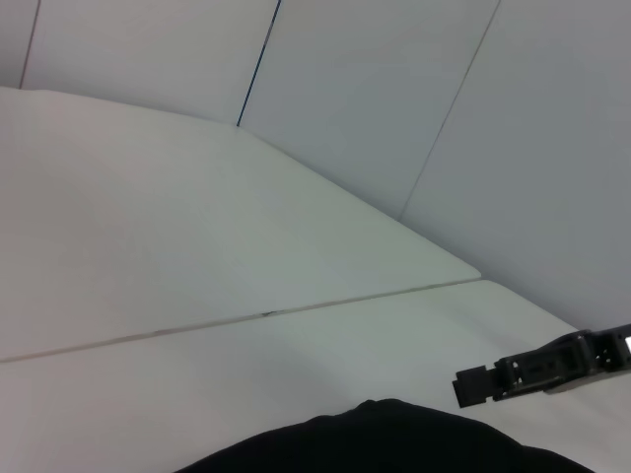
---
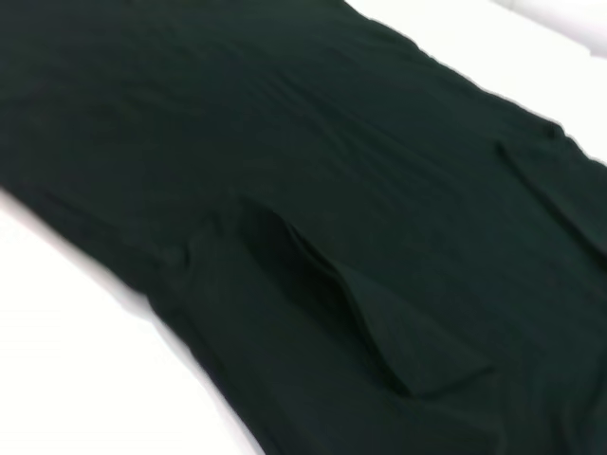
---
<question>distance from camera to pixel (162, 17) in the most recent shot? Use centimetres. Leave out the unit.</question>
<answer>59.7</answer>
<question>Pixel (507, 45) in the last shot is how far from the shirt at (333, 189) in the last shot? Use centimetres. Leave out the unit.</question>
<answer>52.7</answer>
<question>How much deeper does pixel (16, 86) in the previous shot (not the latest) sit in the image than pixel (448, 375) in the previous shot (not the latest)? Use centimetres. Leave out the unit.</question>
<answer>32.1</answer>
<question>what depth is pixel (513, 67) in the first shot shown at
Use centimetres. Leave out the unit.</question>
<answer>84.1</answer>
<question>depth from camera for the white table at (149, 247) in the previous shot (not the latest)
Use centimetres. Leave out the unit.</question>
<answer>53.0</answer>
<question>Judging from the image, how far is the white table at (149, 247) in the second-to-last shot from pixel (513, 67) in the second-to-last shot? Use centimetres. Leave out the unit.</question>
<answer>58.2</answer>
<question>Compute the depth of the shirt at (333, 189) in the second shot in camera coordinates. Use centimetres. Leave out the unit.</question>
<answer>42.0</answer>
